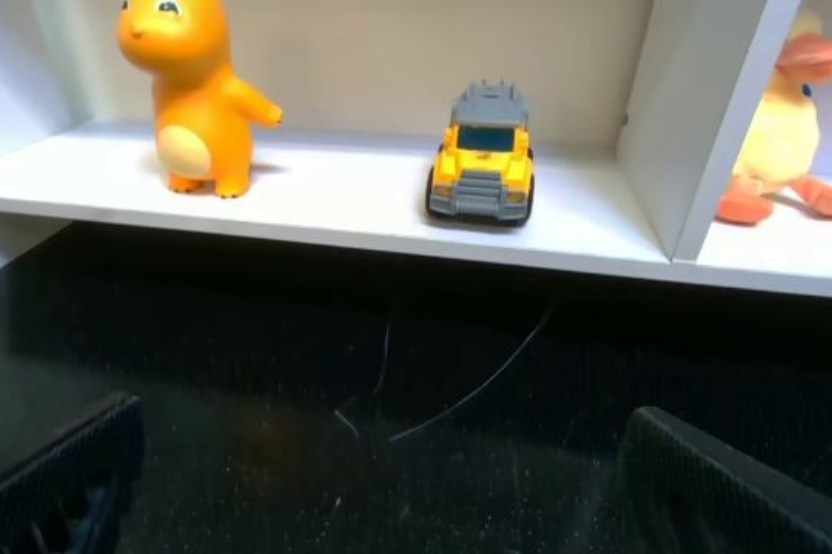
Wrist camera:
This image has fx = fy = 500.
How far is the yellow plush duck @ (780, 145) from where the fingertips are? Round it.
34 centimeters
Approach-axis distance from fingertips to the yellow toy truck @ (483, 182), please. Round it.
21 centimeters
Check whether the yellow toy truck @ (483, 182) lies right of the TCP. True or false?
true
